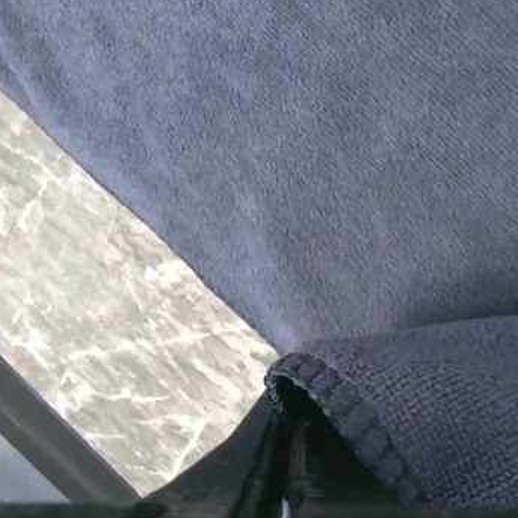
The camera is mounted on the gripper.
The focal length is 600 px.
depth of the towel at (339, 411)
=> I'd estimate 10.4 cm.
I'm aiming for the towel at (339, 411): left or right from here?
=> Right, no doubt.
